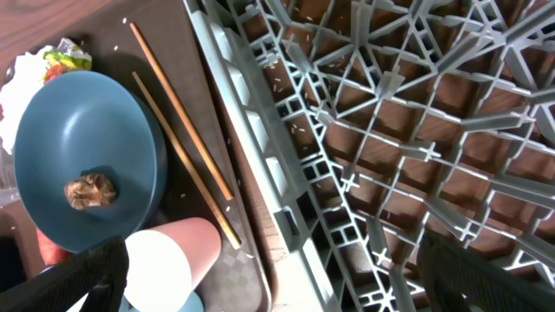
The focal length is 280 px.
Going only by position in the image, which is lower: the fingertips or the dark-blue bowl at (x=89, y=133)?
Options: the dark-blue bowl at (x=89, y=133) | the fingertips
the fingertips
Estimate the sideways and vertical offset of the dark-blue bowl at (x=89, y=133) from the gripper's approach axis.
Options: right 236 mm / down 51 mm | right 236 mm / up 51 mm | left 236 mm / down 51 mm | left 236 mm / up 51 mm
left 236 mm / down 51 mm
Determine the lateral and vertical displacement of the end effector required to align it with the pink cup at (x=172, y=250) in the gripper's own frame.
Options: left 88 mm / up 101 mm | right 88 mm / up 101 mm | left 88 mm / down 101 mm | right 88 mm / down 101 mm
left 88 mm / down 101 mm
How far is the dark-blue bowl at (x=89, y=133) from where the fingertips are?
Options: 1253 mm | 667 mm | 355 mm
355 mm
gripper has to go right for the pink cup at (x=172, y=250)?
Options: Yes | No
No
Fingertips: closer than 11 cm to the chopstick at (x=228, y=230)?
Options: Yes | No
No
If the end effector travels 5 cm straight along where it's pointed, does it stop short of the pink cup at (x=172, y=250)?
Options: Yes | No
Yes
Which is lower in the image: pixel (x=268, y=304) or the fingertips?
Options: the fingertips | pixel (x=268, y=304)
pixel (x=268, y=304)
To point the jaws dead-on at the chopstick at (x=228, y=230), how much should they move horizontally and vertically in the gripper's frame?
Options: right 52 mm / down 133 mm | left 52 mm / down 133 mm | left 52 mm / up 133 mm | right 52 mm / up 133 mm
left 52 mm / down 133 mm
